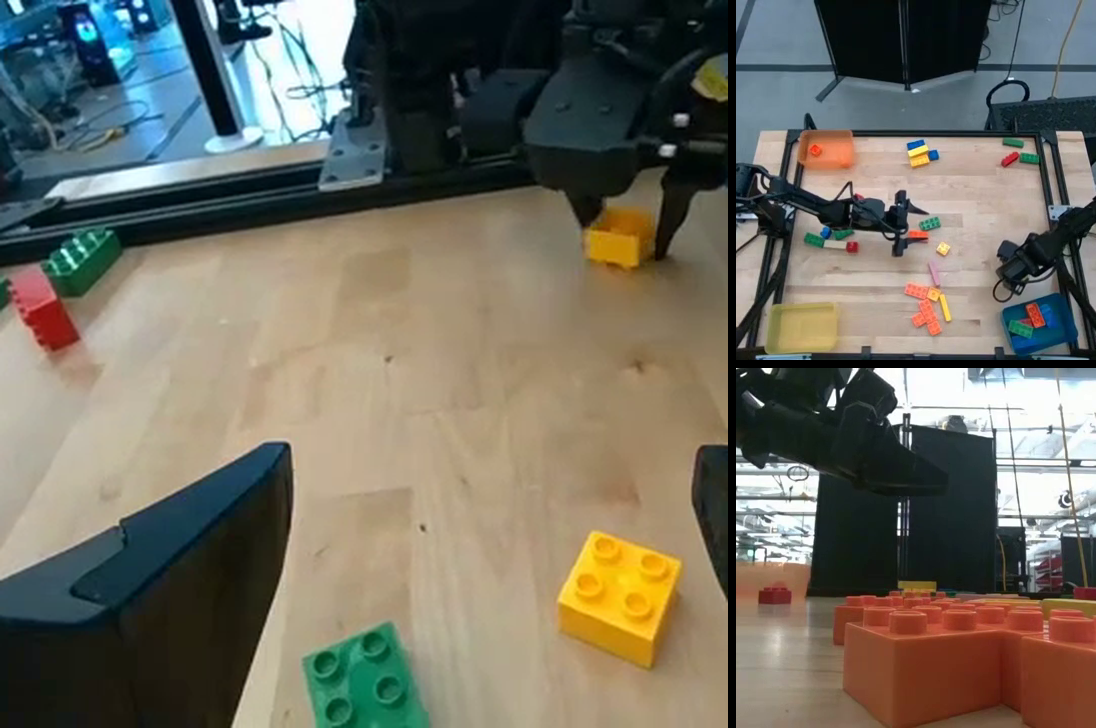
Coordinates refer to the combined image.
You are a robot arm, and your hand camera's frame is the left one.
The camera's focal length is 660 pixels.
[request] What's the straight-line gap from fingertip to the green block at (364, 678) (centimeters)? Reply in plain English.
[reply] The green block at (364, 678) is located 12.5 cm from the end effector's fingertips.
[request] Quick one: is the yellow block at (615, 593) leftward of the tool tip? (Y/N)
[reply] N.
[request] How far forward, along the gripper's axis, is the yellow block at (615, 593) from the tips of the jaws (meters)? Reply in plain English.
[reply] The forward offset of the yellow block at (615, 593) from the gripper's fingertips along the gripper's pointing direction is 0.079 m.
